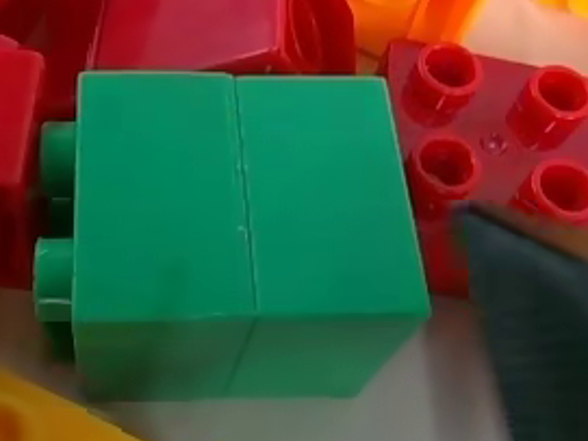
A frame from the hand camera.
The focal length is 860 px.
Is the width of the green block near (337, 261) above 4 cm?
No.
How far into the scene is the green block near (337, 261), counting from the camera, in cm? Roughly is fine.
9 cm.
